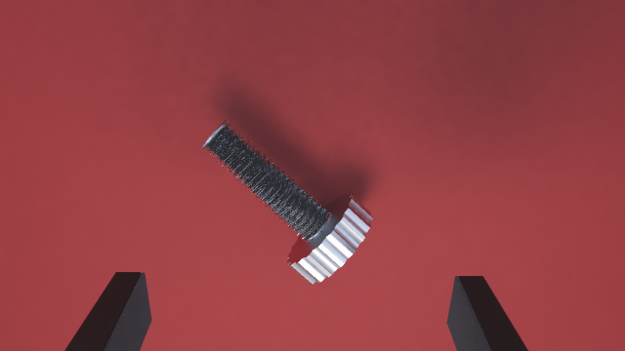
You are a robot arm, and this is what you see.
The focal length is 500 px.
### What's the distance between the bolt near (296, 208) and the surface at (176, 148)?
Looks like 6.3 cm.

### What's the z-distance of the bolt near (296, 208) from the camera?
Roughly 19.7 cm.

### Out of the surface at (430, 270) and the surface at (623, 27), which is closer in?
That would be the surface at (623, 27).

### Does the surface at (359, 233) lie farther from the camera than the surface at (200, 254)? Yes or no?
no

### depth of the surface at (176, 148)
Estimated at 21.9 cm.

